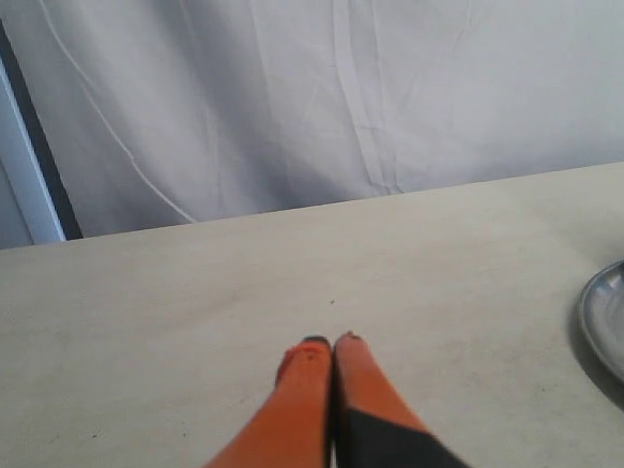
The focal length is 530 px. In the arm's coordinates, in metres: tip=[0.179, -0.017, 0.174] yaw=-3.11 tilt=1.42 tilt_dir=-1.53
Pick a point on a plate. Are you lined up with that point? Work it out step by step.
Plate: at (623, 307)
Where the gripper would land if lowered straight down: below the picture
Gap right in the picture: about 0.237 m
Gap up in the picture: about 0.265 m
Picture right, in the arm's axes = (cos(yaw), sin(yaw)) = (cos(-3.11), sin(-3.11)) = (-1.000, -0.032)
Picture up, in the arm's axes = (-sin(yaw), cos(yaw)) = (0.032, -1.000)
Move = gap right * picture right + gap up * picture up = 0.237 * (-1.000, -0.032) + 0.265 * (0.032, -1.000) = (-0.229, -0.273) m
New position = tip + move = (0.179, -0.017) + (-0.229, -0.273) = (-0.050, -0.290) m
Distance to move = sqrt((-0.229)^2 + (-0.273)^2) = 0.356 m
Lined up (within 0.02 m)? 0.356 >= 0.02, so no
